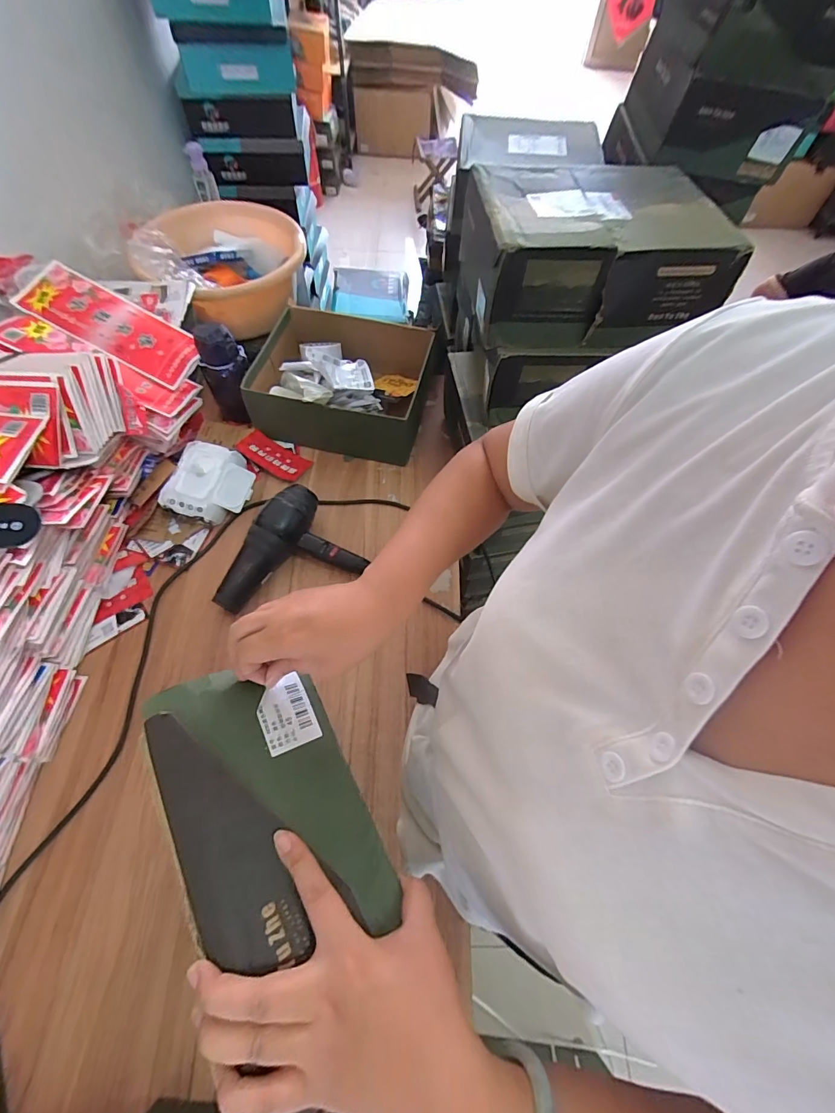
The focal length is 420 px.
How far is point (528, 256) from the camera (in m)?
0.54
